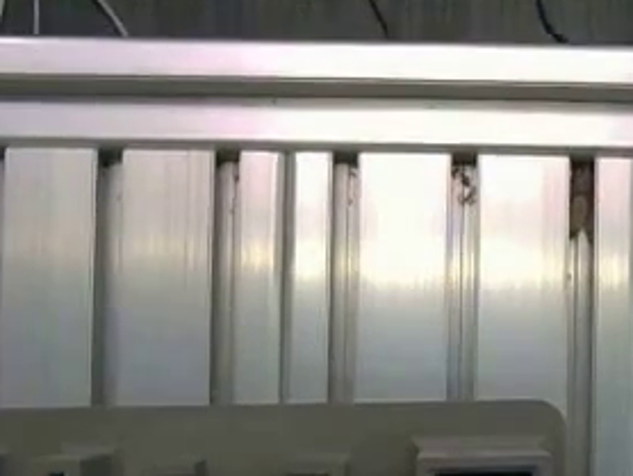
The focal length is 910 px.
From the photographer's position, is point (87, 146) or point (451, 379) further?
point (87, 146)

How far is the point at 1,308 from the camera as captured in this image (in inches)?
12.77

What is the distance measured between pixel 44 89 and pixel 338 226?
11.2 cm

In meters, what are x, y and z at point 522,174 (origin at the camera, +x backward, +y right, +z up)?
(-0.303, 0.070, 0.022)

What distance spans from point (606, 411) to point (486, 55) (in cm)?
12.6

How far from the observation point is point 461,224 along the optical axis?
30.7 centimetres

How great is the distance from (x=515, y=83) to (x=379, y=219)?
2.56 inches

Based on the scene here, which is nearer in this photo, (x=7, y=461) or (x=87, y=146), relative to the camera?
(x=7, y=461)

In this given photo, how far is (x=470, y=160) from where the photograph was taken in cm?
31.1

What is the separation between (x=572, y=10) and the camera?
115.7 centimetres

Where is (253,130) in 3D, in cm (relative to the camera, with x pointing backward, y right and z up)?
(-31.9, -2.0, 3.5)

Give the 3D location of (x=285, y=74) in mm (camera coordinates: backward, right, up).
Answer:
(-318, -9, 54)

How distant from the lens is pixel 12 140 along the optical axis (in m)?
0.330

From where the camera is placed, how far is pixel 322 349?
0.304 metres

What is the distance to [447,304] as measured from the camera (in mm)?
301

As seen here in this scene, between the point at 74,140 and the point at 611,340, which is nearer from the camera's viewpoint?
the point at 611,340

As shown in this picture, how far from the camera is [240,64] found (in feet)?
1.053

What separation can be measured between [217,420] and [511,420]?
0.095 metres

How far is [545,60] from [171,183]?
0.132 meters

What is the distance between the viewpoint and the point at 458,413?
11.23 inches

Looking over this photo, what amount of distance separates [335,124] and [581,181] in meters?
0.085
